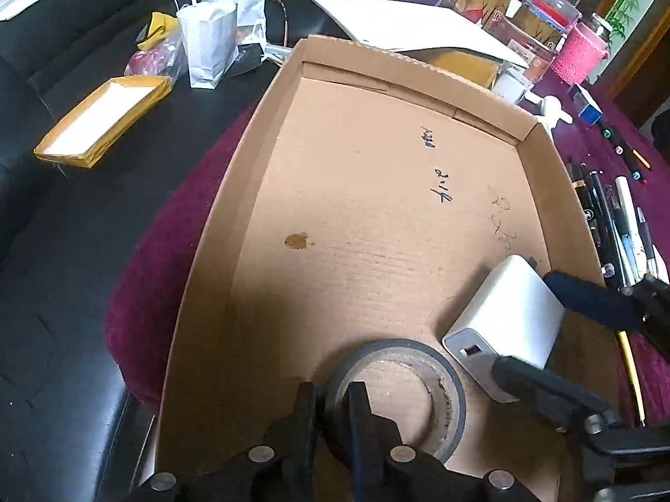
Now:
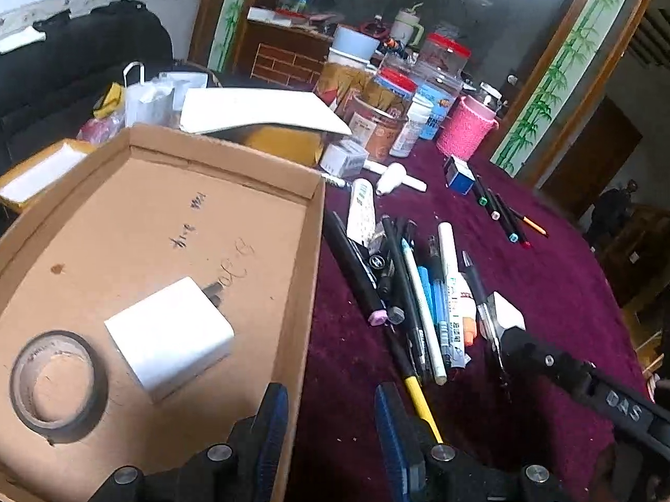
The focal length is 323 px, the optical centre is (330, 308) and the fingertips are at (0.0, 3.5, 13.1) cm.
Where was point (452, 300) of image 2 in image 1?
[636, 255]
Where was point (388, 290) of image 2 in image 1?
[600, 244]
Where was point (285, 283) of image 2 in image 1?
[543, 242]
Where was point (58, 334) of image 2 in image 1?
[391, 345]
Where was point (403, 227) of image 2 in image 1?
[591, 175]
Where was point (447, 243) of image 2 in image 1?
[626, 197]
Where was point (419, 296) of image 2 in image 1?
[621, 251]
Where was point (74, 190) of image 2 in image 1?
[270, 125]
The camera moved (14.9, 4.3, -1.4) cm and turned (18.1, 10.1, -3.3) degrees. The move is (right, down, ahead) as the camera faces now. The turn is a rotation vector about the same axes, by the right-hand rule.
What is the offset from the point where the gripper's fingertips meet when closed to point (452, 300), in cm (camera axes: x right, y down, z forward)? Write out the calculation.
In image 1: (636, 255)
Lens distortion: too large to triangulate
Estimated depth ≈ 26.0 cm
Right of the camera ≈ 10.3 cm
Down from the camera ≈ -0.7 cm
From the fingertips = (right, down, depth) - fingertips = (10.3, -0.7, 26.0) - (0.0, 3.5, 13.1) = (10.3, -4.2, 12.9) cm
Is that point where the fingertips would close? no
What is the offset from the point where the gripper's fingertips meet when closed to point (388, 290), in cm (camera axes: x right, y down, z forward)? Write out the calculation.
In image 1: (600, 244)
Lens distortion: too large to triangulate
Estimated depth ≈ 25.8 cm
Right of the camera = (x - centre x) * depth / focal length = (388 - 330) * 25.8 / 323 = 4.6 cm
Down from the camera = (y - centre y) * depth / focal length = (290 - 308) * 25.8 / 323 = -1.4 cm
From the fingertips = (right, down, depth) - fingertips = (4.6, -1.4, 25.8) - (0.0, 3.5, 13.1) = (4.6, -4.9, 12.7) cm
Is that point where the fingertips would close? no
